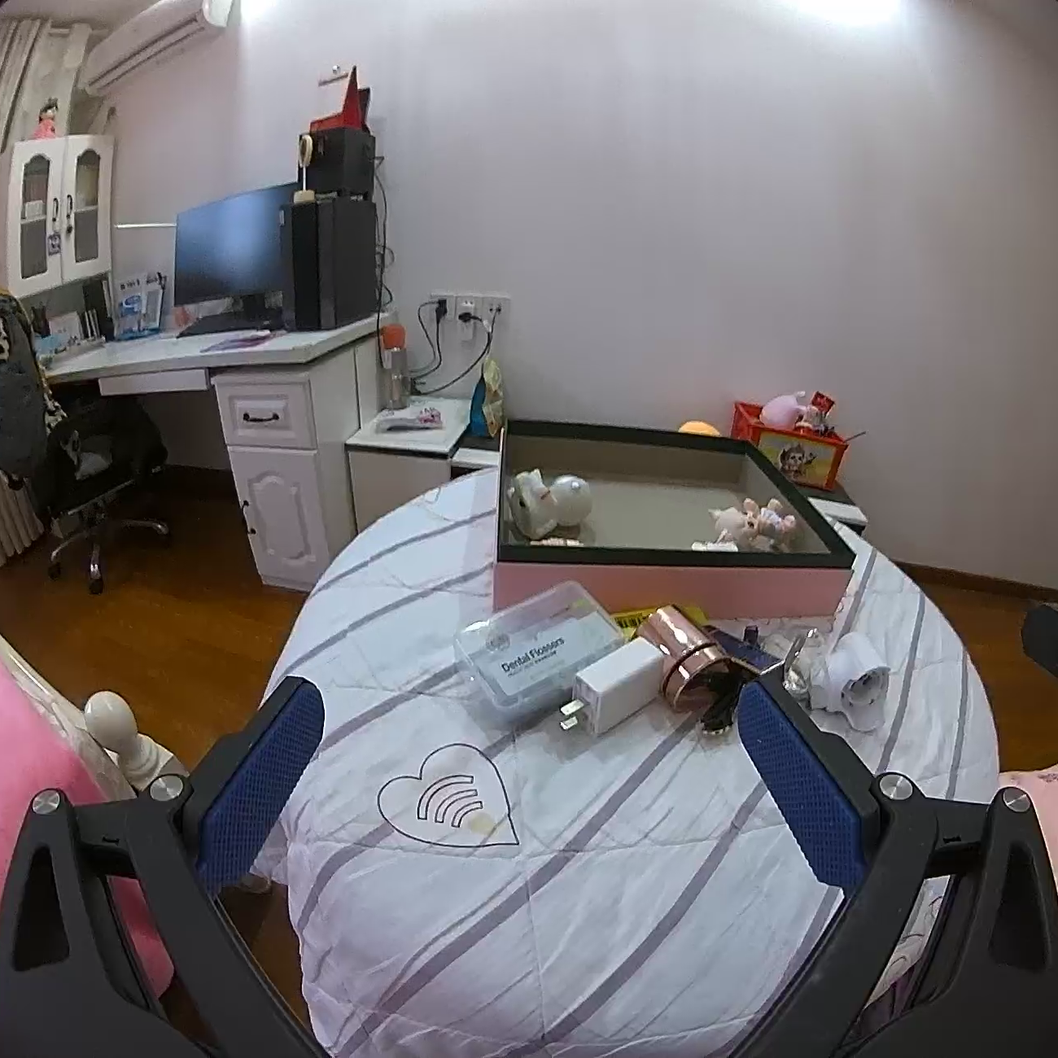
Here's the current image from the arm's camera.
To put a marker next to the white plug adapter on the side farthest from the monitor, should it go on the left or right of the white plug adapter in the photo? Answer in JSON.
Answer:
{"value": "right"}
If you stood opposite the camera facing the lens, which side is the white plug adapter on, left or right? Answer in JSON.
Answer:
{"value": "left"}
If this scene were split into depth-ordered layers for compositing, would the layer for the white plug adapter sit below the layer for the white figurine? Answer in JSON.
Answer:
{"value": "no"}
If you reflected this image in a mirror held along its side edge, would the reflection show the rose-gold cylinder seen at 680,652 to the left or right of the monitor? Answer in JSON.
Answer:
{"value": "left"}
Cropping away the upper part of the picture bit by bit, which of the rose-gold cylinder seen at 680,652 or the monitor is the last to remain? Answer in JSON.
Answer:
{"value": "the rose-gold cylinder"}
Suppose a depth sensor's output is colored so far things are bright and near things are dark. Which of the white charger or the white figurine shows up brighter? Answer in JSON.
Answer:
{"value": "the white figurine"}
